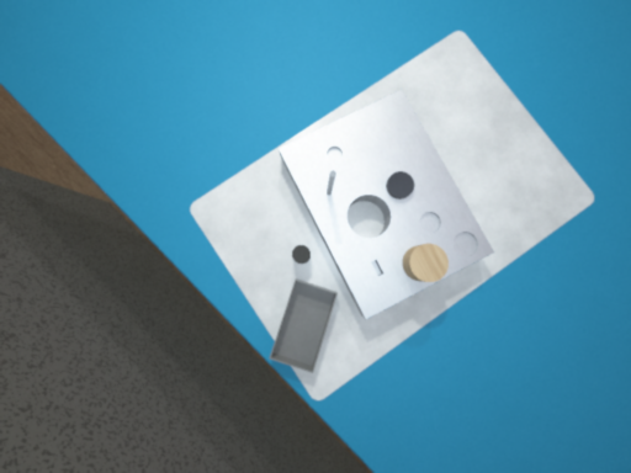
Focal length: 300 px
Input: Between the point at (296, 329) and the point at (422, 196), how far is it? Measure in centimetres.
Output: 21.4
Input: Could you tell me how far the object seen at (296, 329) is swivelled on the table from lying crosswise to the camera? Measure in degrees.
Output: 72
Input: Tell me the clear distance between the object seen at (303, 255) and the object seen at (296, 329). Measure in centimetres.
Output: 1.8
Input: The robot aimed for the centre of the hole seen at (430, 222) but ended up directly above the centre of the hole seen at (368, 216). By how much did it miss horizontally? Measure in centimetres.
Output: 7.0
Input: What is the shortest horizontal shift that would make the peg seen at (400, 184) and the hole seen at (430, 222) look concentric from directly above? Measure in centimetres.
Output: 5.4
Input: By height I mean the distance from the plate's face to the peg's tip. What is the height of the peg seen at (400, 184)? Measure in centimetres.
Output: 0.6
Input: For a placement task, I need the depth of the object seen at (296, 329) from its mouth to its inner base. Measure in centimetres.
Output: 2.0
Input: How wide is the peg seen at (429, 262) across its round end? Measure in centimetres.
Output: 4.0
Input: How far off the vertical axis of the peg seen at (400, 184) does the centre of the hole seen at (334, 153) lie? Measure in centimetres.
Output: 8.3
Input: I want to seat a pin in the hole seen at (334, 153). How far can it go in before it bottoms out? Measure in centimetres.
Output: 0.5
